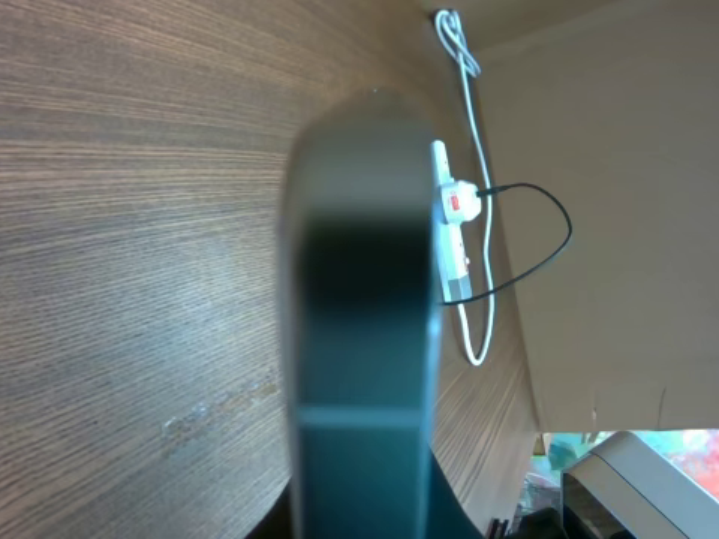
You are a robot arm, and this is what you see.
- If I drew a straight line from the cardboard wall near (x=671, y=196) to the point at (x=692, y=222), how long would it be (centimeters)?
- 5.4 centimeters
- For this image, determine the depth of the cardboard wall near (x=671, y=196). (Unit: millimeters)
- 800 millimeters
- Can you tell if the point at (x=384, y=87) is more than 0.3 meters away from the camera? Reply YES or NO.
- YES
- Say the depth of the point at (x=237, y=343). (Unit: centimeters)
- 29.2 centimeters
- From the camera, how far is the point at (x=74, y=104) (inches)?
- 8.9 inches
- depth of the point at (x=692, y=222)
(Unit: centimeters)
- 79.2 centimeters
